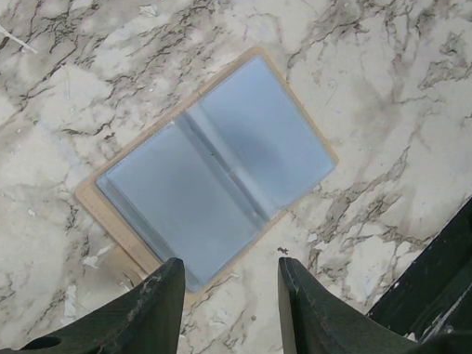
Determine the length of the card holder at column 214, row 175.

150mm

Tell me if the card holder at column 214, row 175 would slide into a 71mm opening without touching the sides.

no

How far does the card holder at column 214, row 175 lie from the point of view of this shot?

260mm

